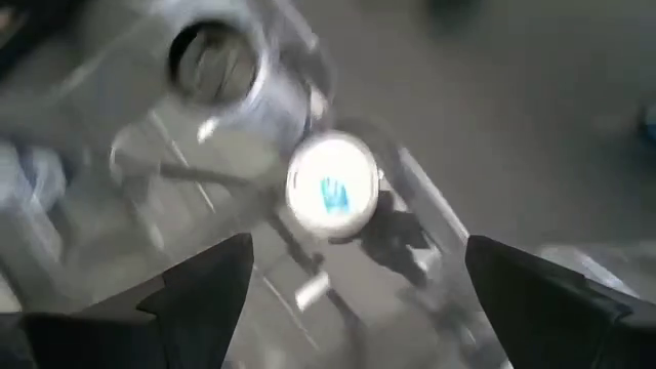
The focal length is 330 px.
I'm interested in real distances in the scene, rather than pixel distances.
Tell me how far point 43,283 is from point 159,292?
0.43m

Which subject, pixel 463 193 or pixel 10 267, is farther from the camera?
pixel 10 267

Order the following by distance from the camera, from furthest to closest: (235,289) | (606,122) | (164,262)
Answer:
(164,262)
(606,122)
(235,289)

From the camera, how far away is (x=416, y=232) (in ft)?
1.03

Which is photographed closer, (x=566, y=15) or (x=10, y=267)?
(x=566, y=15)

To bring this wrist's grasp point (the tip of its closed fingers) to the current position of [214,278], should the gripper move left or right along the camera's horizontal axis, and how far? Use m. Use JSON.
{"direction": "left", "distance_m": 0.037}

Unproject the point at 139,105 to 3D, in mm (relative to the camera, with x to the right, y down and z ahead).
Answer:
(-208, -90, 363)

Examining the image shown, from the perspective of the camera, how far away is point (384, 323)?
31.5cm

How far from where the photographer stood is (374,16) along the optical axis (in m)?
0.33

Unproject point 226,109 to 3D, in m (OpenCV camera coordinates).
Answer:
(-0.054, -0.041, 0.175)

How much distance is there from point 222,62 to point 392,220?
0.689 ft

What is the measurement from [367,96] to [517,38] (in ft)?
0.49

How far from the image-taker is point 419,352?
30.9cm

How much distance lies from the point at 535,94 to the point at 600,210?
0.12 metres

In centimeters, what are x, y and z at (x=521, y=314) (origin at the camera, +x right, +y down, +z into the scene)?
(4.7, 3.1, 8.1)

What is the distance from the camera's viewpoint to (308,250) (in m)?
0.33

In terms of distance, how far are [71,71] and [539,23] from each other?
0.50 metres

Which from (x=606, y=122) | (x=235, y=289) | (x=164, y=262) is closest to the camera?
(x=235, y=289)

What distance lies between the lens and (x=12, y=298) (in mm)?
376

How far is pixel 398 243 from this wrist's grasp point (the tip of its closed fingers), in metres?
0.22

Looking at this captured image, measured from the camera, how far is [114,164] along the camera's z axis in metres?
0.36

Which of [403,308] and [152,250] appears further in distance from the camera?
[152,250]

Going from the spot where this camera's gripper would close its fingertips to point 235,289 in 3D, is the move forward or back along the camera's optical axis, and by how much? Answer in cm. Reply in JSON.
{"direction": "back", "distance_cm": 1.9}

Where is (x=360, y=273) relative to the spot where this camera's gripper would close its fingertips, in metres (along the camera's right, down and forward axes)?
(0.020, 0.065, 0.211)

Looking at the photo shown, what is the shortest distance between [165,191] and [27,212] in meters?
0.18

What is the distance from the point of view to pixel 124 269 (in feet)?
1.17

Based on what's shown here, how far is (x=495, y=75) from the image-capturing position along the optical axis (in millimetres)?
313
